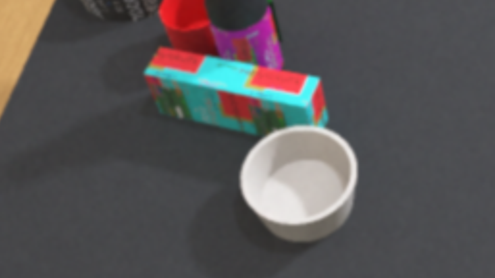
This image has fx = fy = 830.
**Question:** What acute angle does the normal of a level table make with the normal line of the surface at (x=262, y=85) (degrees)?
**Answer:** 1 deg

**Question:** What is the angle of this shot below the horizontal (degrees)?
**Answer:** 52 deg

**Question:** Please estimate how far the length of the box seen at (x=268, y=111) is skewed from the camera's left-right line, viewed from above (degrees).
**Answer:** 23 deg

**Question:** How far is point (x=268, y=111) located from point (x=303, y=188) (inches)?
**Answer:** 2.6 inches

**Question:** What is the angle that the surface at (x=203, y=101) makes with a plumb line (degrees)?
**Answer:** 0 deg

